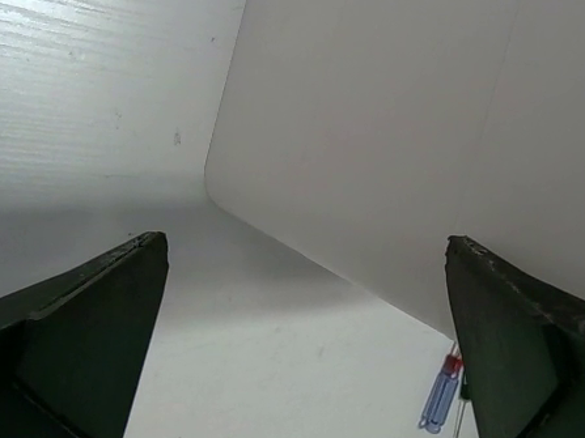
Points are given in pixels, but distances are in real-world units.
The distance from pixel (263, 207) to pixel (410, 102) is 9.0cm.
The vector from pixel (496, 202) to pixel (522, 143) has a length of 1.8cm.
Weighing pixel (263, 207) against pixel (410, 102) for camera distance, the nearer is pixel (410, 102).
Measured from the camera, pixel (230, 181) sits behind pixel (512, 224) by 11.6cm.
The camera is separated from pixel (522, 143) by 13.5cm.
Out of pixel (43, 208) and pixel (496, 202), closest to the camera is pixel (496, 202).
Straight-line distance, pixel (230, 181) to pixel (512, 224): 14.8cm.
